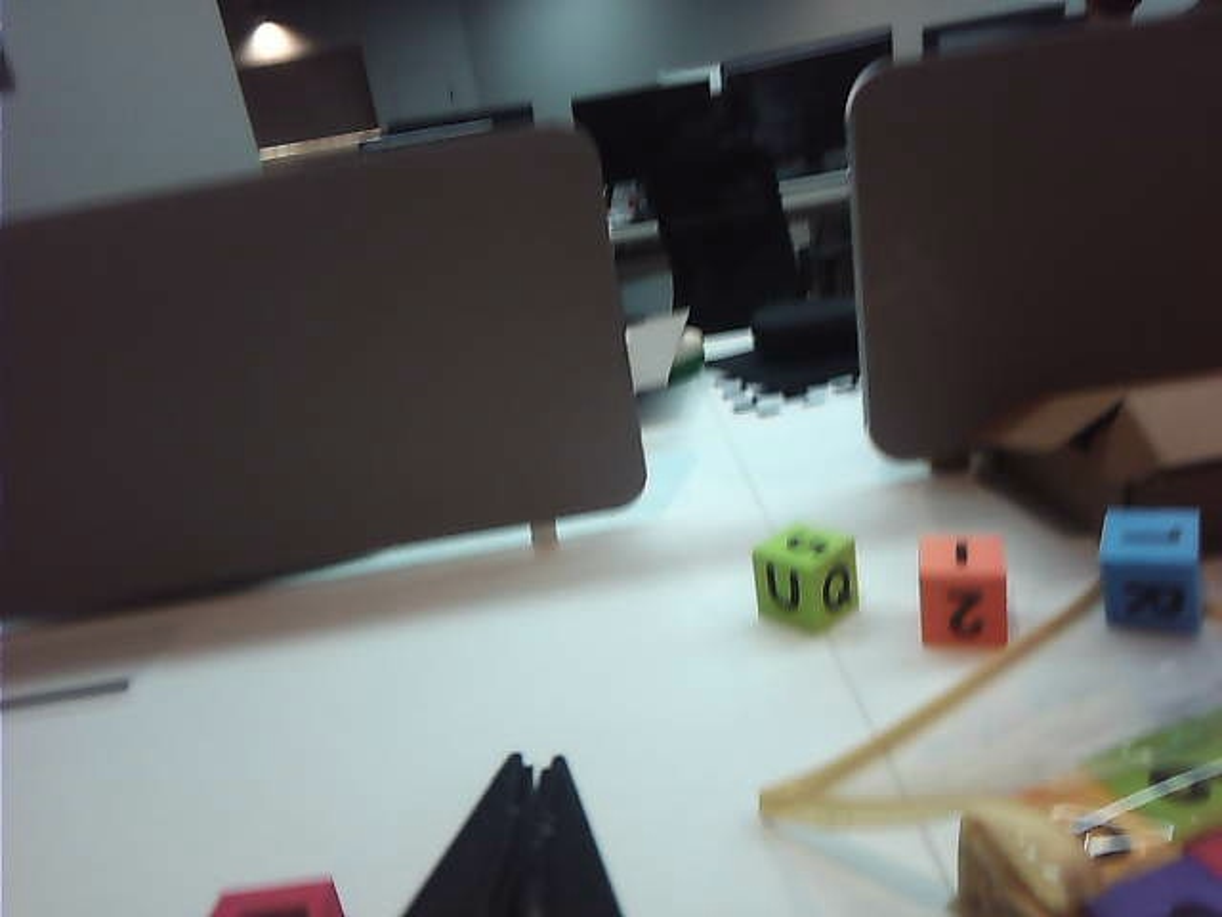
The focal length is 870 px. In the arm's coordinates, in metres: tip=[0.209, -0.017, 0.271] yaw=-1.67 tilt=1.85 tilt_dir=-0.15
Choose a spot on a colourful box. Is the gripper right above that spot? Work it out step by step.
Colourful box: pixel (1089, 862)
Where the gripper would land: below the picture
Gap right in the picture ≈ 0.142 m
Gap up in the picture ≈ 0.173 m
Picture right, in the arm's axes = (cos(yaw), sin(yaw)) = (cos(-1.67), sin(-1.67)) = (-0.099, -0.995)
Picture up, in the arm's axes = (-sin(yaw), cos(yaw)) = (0.995, -0.099)
Move = gap right × picture right + gap up × picture up = 0.142 × (-0.099, -0.995) + 0.173 × (0.995, -0.099) = (0.158, -0.158) m
Target = tip + move = (0.209, -0.017) + (0.158, -0.158) = (0.367, -0.175) m
Length of the move = √(0.158² + (-0.158)²) = 0.223 m
Lined up (within 0.02 m)? 0.223 ≥ 0.02, so no
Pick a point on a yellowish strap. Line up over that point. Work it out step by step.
Yellowish strap: pixel (902, 730)
Where the gripper would land: below the picture
Gap right in the picture ≈ 0.123 m
Gap up in the picture ≈ 0.342 m
Picture right, in the arm's axes = (cos(yaw), sin(yaw)) = (cos(-1.67), sin(-1.67)) = (-0.099, -0.995)
Picture up, in the arm's axes = (-sin(yaw), cos(yaw)) = (0.995, -0.099)
Move = gap right × picture right + gap up × picture up = 0.123 × (-0.099, -0.995) + 0.342 × (0.995, -0.099) = (0.328, -0.156) m
Target = tip + move = (0.209, -0.017) + (0.328, -0.156) = (0.537, -0.173) m
Length of the move = √(0.328² + (-0.156)²) = 0.363 m
Lined up to begin with (within 0.02 m)? 0.363 ≥ 0.02, so no
